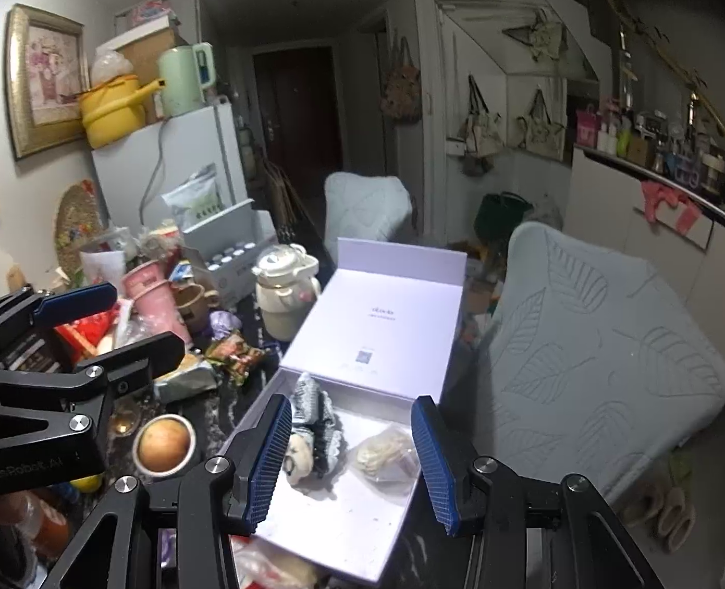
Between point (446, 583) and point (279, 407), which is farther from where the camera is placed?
point (446, 583)

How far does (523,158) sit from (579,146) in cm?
76.4

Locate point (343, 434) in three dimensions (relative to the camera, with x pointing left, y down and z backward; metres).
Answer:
(0.024, 0.186, -0.398)

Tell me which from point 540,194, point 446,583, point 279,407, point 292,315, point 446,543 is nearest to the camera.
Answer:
point 279,407

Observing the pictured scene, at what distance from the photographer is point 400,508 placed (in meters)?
0.305

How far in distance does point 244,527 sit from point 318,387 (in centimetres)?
35.2

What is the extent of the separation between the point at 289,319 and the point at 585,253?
1.665ft

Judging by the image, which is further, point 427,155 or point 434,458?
point 427,155

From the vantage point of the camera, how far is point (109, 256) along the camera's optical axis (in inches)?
19.78

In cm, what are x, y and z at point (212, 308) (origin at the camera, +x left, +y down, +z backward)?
(31.7, 2.6, -62.7)

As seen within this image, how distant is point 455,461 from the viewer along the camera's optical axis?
8.1 cm

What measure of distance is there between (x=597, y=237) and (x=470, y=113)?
3.519 feet

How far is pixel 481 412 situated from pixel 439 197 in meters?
1.678

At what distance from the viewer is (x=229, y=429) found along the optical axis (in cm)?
41.2

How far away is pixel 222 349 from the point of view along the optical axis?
1.635ft

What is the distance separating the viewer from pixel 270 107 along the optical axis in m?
3.194

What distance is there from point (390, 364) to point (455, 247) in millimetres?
1957

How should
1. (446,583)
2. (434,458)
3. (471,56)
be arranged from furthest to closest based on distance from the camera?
(471,56)
(446,583)
(434,458)

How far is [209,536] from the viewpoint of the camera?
49 mm

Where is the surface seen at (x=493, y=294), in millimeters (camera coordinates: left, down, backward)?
(-673, -6, -1558)

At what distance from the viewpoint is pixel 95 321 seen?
0.465 meters

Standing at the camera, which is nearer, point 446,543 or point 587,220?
point 446,543

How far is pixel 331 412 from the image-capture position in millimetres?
393
